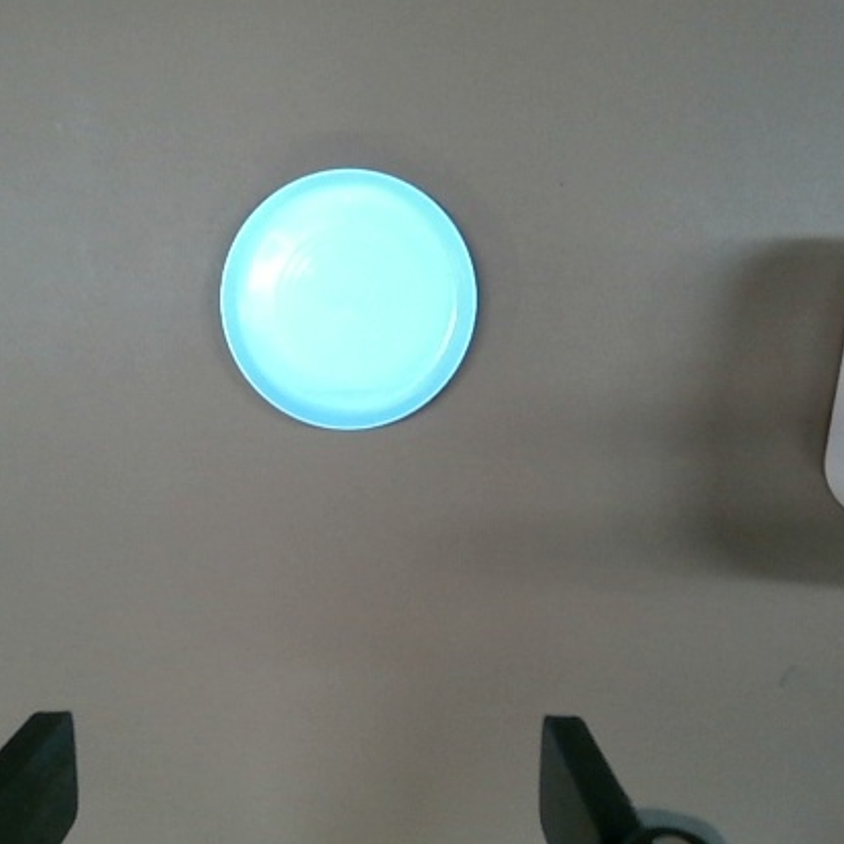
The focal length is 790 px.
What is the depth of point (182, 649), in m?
0.642
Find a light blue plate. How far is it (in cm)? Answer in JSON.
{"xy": [347, 298], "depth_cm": 58.0}
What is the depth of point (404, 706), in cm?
64.2
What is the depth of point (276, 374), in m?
0.591
